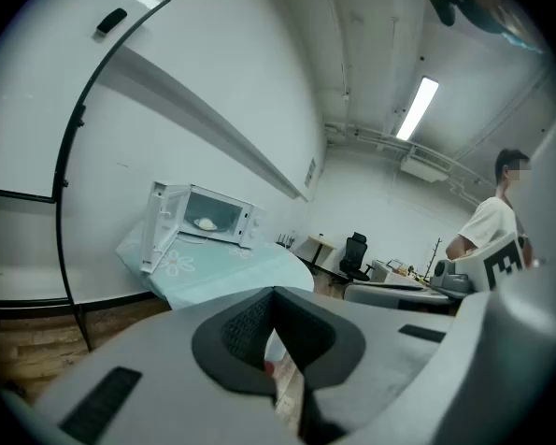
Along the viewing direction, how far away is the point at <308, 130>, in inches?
About 79.6 in.
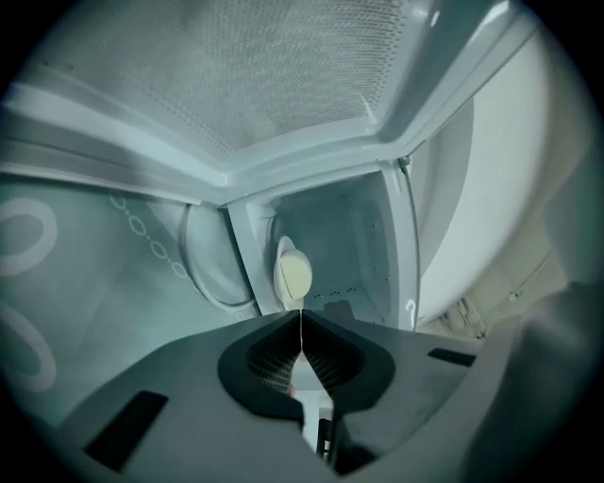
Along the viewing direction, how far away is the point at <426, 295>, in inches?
About 39.8 in.
